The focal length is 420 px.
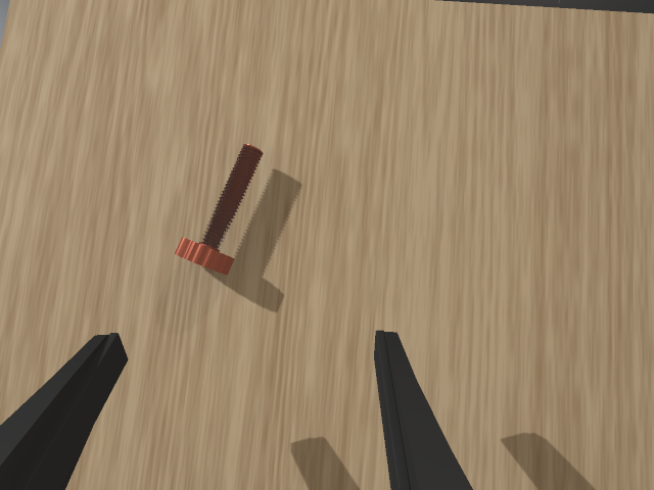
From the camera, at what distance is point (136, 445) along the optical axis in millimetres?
147

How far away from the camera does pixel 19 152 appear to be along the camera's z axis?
16.3cm

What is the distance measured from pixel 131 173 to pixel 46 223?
0.121 ft

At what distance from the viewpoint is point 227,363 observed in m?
0.150

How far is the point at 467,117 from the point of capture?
16.0cm

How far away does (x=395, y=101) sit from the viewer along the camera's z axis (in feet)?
0.530

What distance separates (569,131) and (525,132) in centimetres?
1.6

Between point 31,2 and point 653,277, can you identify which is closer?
point 653,277

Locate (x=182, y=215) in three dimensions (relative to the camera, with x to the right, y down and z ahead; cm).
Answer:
(-5.4, -1.1, 15.8)

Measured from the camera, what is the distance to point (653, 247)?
0.151 metres

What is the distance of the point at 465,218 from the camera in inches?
6.09

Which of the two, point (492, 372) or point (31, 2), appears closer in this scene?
point (492, 372)

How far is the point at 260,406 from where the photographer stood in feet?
0.484

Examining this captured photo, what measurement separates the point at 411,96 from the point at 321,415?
12.3 centimetres

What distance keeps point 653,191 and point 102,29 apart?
22.2cm

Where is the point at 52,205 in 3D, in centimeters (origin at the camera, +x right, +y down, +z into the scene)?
(-10.5, -1.5, 15.9)
